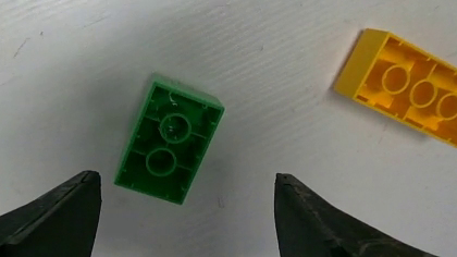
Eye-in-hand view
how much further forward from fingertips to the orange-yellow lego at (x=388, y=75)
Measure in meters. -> 0.058
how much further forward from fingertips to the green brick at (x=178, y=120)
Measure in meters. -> 0.036
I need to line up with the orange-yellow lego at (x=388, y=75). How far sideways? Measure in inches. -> 3.5 right
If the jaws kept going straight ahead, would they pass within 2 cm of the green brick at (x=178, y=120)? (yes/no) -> yes
